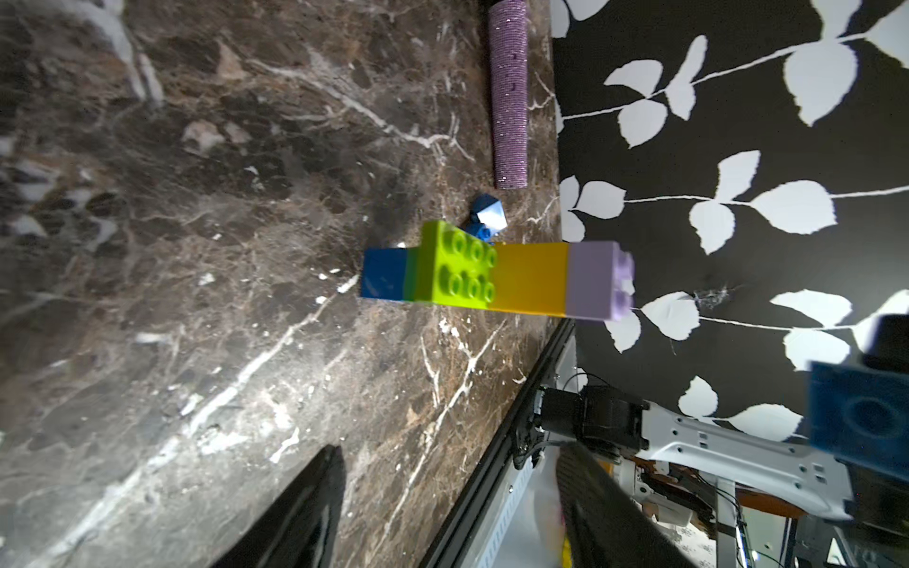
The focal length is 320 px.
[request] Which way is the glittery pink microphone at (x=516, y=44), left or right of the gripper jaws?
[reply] That's right.
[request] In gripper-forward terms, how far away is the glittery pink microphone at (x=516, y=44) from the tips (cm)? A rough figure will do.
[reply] 35 centimetres in the pointing direction.
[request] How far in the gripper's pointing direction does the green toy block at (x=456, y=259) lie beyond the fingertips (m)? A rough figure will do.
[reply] Close to 0.06 metres.
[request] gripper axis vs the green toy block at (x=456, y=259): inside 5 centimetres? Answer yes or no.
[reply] yes
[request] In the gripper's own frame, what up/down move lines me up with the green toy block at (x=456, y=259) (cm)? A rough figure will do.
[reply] Go 3 centimetres up.
